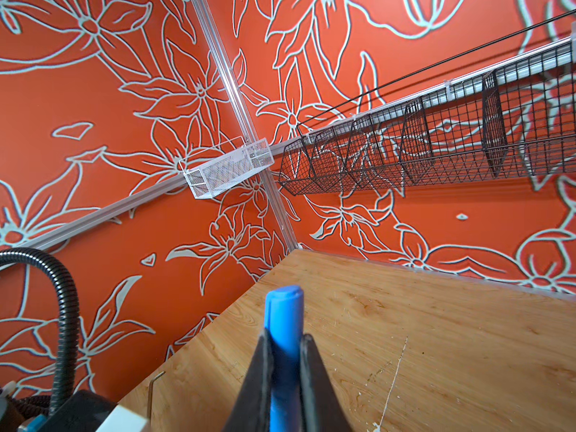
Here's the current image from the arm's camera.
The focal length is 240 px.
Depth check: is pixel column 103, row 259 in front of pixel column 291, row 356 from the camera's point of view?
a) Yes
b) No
b

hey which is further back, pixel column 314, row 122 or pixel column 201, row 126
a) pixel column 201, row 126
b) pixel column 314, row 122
a

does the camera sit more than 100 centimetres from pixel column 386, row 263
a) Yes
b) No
b

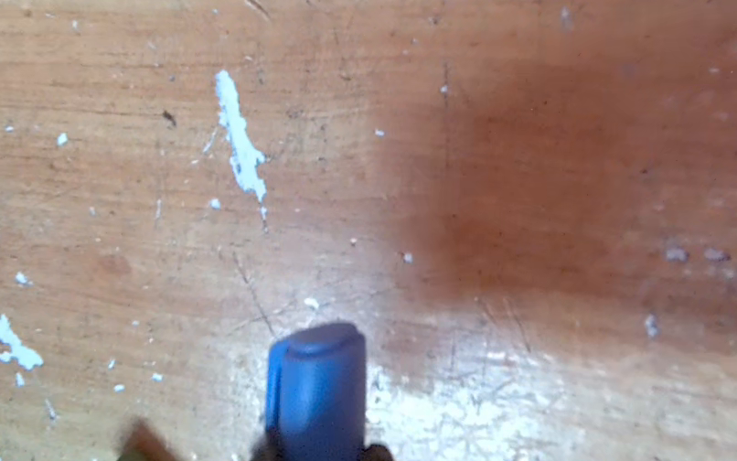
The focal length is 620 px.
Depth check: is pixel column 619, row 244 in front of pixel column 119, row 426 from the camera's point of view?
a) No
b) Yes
b

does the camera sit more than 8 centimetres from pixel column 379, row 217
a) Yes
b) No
a

